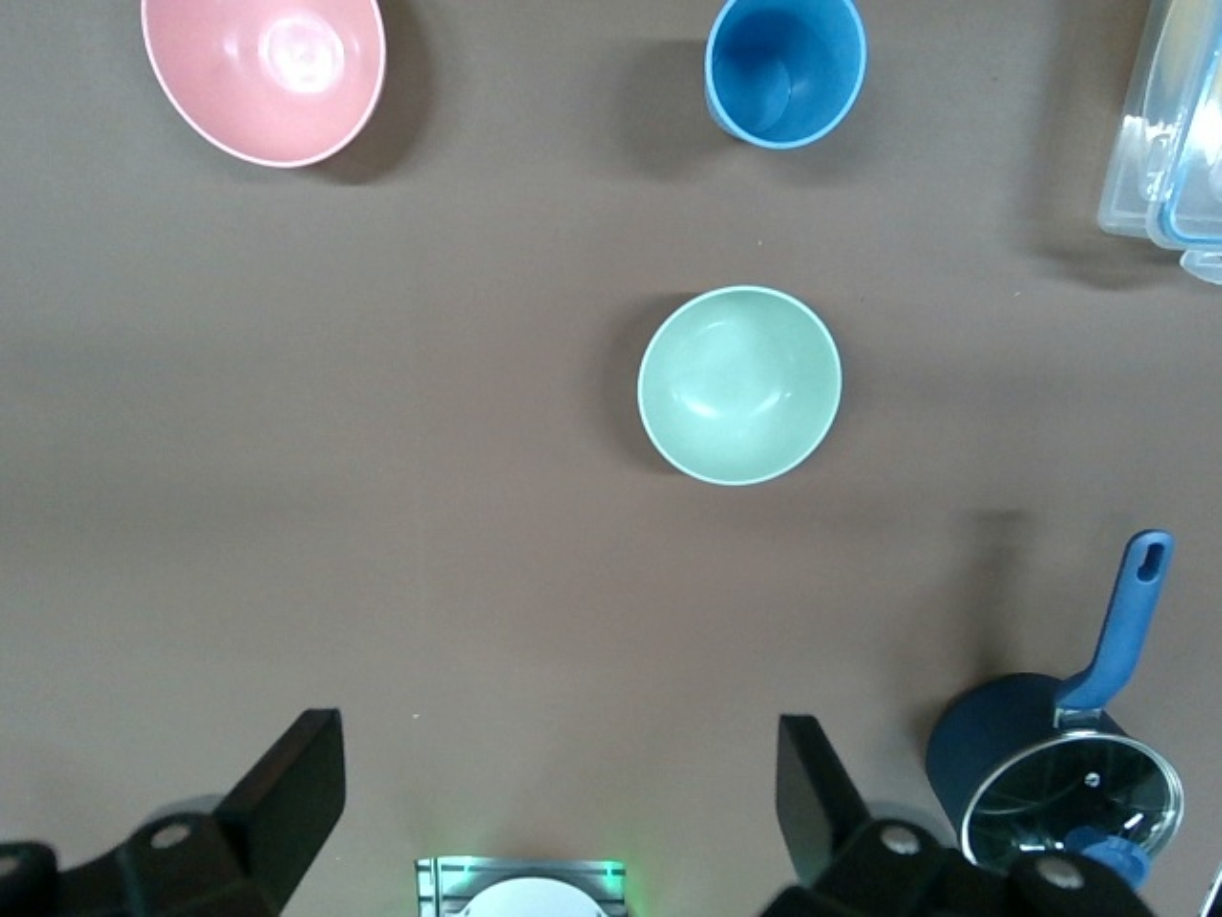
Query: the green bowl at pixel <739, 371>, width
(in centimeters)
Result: That'd be about 13.7 centimetres.
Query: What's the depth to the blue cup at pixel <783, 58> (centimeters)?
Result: Roughly 46.4 centimetres from the viewpoint.
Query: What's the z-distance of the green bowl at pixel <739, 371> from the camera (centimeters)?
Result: Estimated at 53.7 centimetres.
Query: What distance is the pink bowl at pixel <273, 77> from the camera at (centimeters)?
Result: Estimated at 45.8 centimetres.
